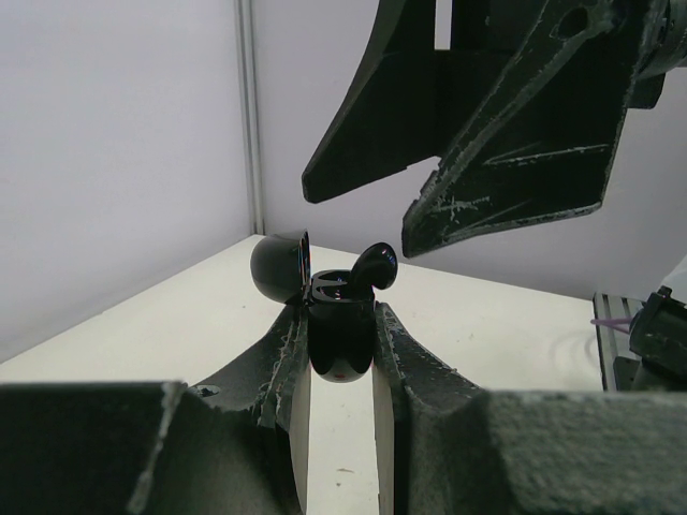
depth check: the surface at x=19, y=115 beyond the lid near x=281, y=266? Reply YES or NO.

YES

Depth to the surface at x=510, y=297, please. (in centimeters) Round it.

72 centimeters

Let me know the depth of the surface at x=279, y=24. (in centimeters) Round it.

81 centimeters

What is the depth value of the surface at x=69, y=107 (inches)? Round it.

23 inches

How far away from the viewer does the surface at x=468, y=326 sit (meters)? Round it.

0.63 meters

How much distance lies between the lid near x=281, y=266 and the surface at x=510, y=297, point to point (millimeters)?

668 millimeters

